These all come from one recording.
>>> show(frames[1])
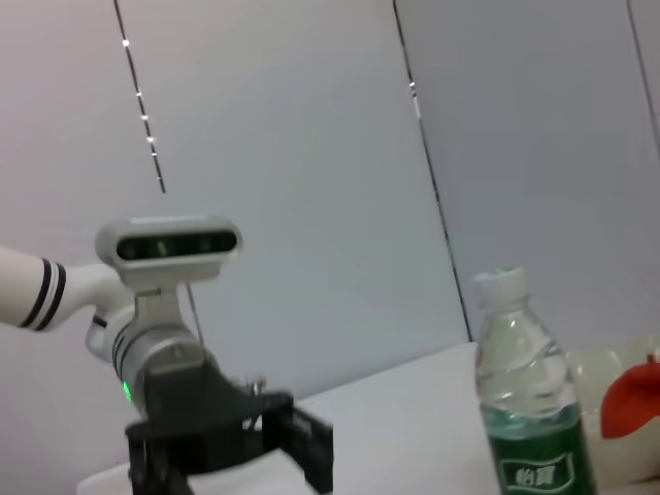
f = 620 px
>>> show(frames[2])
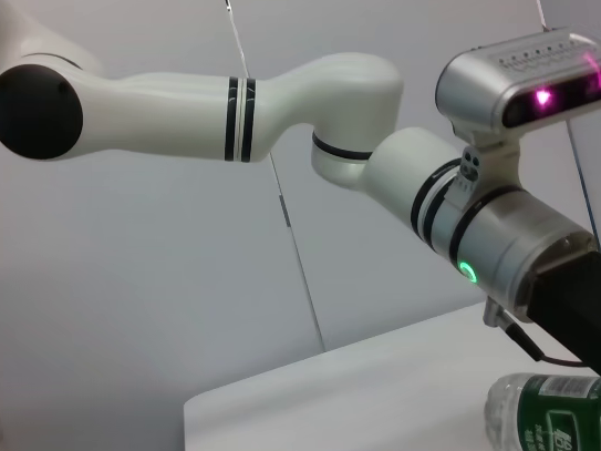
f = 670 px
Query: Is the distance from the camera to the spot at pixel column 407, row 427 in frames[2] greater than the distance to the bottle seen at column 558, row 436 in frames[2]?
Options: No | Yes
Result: Yes
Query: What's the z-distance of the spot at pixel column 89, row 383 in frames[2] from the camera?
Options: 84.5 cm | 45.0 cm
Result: 84.5 cm
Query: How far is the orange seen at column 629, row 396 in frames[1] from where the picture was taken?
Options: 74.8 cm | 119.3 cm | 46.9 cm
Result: 46.9 cm
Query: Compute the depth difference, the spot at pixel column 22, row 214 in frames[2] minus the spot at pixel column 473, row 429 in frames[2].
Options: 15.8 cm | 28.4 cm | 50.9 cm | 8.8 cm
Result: 28.4 cm
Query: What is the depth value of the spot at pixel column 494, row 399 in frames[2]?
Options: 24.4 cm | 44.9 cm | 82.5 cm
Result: 44.9 cm
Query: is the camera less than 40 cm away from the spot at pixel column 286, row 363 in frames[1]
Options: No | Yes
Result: No
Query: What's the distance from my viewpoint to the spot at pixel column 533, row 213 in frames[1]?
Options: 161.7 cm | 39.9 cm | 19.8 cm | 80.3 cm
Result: 80.3 cm
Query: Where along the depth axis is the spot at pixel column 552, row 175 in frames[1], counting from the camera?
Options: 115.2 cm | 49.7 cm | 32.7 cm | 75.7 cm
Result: 75.7 cm
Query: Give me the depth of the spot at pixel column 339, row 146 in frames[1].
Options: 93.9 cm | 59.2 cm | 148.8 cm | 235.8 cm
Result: 93.9 cm
